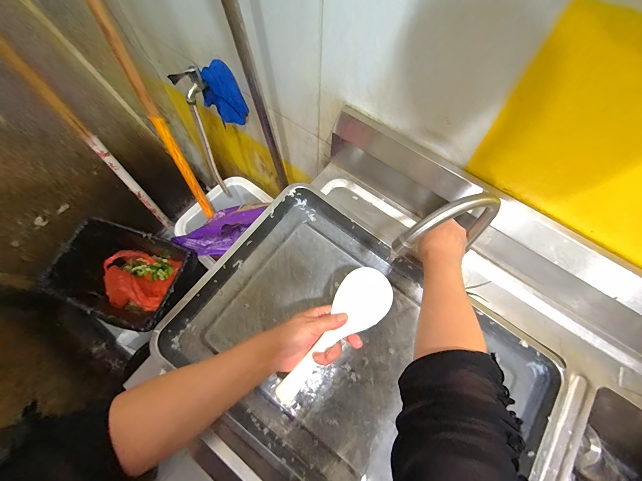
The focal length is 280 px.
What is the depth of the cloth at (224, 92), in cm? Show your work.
Opposite edges: (213, 59), (242, 125)
Actual size ≈ 18.7 cm
Apparent size = sqrt((242 - 213)^2 + (125 - 59)^2) = 72 px
Depth = focal length * actual size / apparent size = 280 * 18.7 / 72 = 72.7 cm
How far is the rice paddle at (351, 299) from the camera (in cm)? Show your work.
Opposite edges: (388, 279), (274, 393)
Actual size ≈ 23.2 cm
Apparent size = sqrt((388 - 274)^2 + (393 - 279)^2) = 161 px
Depth = focal length * actual size / apparent size = 280 * 23.2 / 161 = 40.3 cm
